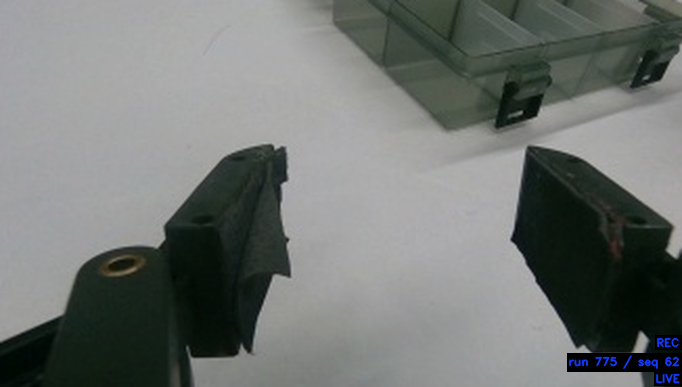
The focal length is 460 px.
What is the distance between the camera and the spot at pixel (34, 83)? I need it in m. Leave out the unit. 0.282
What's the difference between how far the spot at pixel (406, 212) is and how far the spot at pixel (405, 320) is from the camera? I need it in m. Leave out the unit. 0.046
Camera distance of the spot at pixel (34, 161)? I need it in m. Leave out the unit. 0.236
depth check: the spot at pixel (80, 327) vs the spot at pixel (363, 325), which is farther spot at pixel (363, 325)
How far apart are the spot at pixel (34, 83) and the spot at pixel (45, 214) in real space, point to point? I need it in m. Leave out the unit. 0.112
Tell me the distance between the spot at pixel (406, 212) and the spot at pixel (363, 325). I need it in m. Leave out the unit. 0.072
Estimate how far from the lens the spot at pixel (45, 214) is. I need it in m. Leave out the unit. 0.213
